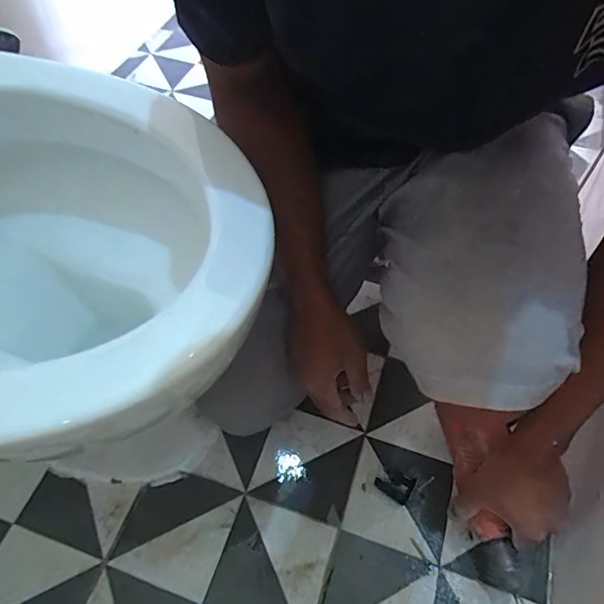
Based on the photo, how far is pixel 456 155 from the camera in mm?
410

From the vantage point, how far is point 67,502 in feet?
1.975

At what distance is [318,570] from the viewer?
54.4 cm

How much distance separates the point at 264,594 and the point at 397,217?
1.479 ft

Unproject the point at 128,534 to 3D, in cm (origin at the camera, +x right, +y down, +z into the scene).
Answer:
(-21.1, 28.2, 55.8)

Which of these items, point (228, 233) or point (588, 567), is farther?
point (588, 567)

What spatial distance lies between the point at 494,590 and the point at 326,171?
20.63 inches

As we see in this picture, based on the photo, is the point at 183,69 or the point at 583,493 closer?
the point at 583,493

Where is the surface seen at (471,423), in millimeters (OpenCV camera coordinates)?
(203, 145, 550)

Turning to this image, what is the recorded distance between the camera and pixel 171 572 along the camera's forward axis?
54.3 centimetres

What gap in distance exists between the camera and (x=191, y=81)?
111.8 cm

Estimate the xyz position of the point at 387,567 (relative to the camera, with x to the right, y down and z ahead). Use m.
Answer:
(0.102, 0.316, 0.547)

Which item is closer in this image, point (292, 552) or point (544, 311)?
point (544, 311)

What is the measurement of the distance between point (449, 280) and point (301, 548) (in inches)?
15.84

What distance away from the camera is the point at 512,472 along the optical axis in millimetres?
479

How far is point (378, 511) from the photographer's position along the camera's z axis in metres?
0.580

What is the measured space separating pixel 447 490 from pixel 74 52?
3.578ft

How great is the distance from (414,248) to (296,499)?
0.373m

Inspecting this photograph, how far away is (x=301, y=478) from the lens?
59.8 centimetres

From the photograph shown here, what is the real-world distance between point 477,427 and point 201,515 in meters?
0.356

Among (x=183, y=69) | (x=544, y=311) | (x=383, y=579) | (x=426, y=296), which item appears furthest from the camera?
(x=183, y=69)

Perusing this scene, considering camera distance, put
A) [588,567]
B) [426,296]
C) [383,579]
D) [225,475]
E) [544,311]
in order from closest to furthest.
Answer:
1. [544,311]
2. [426,296]
3. [588,567]
4. [383,579]
5. [225,475]

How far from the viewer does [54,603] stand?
51.5 centimetres
